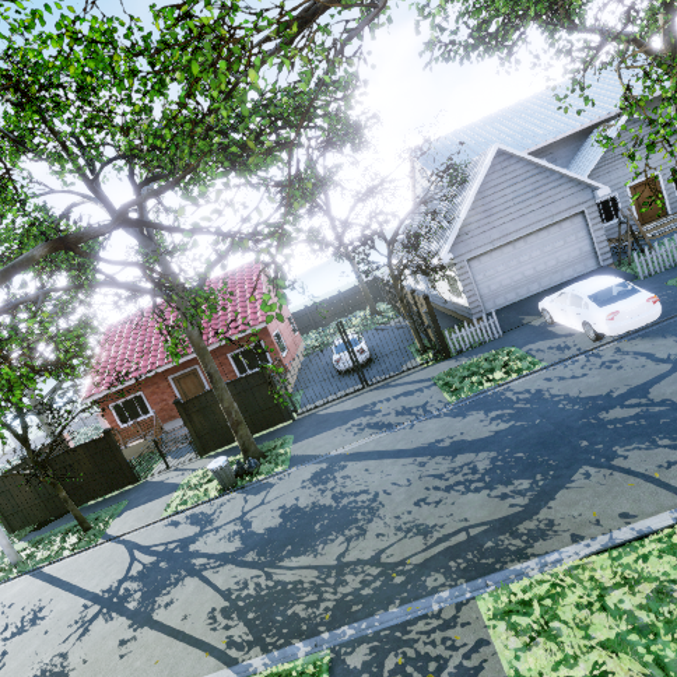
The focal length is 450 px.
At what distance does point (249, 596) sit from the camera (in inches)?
336

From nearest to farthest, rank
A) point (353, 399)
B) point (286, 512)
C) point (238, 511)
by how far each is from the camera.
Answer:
point (286, 512) → point (238, 511) → point (353, 399)

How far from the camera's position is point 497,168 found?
18.0m

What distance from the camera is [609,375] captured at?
11193 millimetres

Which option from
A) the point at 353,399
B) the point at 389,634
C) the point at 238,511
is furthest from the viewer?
the point at 353,399

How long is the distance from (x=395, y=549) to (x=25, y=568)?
1390 centimetres

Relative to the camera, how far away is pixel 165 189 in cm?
760

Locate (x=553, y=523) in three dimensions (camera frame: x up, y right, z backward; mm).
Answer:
(-3022, 3483, -7223)

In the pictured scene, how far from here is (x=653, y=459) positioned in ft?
25.3

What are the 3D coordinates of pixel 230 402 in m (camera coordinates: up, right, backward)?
(-2.17, -3.67, -14.98)

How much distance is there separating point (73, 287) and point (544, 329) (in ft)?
53.6

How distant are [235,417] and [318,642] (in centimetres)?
901

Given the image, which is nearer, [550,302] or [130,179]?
[130,179]

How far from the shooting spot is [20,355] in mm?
8728

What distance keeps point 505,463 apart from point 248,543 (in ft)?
20.2

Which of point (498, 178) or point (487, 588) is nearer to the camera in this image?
point (487, 588)

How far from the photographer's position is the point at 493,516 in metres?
7.94

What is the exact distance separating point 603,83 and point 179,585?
33274mm

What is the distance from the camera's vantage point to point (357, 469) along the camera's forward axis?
38.9 ft

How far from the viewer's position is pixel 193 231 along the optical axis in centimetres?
821

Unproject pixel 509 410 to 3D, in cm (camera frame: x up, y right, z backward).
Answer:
(-188, 441, -1154)

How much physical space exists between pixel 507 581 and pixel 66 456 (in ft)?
58.7

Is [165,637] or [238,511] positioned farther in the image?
[238,511]
